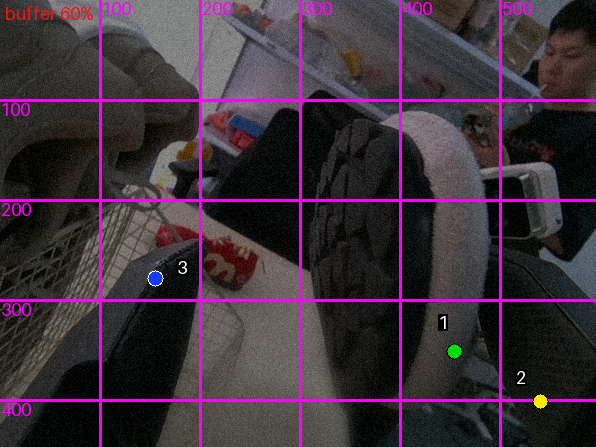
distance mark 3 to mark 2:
3.0 in.
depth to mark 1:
2.7 in.
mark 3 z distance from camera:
2.8 in.
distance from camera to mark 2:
2.7 in.
